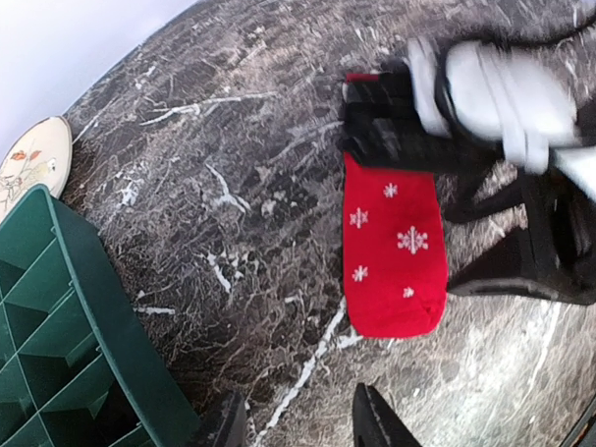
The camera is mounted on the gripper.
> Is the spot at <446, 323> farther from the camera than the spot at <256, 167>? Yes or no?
No
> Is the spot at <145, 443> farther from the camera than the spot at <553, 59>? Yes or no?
No
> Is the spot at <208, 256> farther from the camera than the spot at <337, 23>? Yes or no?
No
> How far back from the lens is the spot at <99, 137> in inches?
14.8 inches or so.
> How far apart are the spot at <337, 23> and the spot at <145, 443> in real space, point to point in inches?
About 19.6 inches apart.
